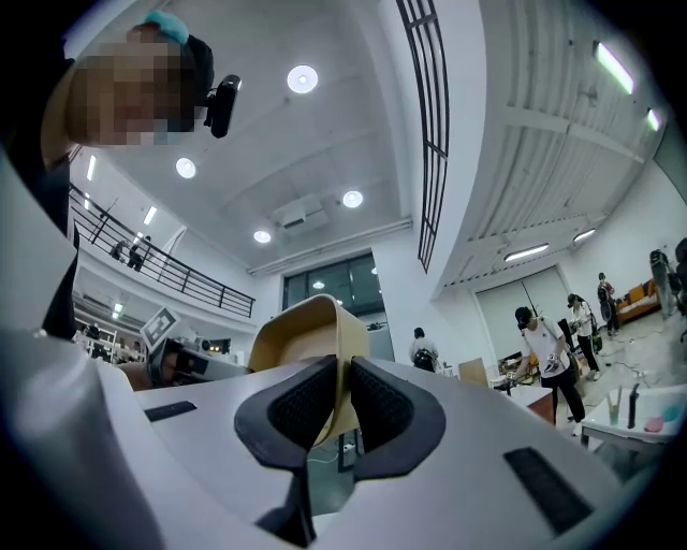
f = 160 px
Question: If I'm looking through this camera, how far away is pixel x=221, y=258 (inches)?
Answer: approx. 194.8 in

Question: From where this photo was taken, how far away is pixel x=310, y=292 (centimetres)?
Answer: approx. 564.3 cm

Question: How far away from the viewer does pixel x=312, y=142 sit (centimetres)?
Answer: approx. 338.3 cm

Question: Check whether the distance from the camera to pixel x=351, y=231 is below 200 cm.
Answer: nope

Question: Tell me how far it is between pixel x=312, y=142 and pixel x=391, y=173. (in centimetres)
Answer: approx. 235.0 cm

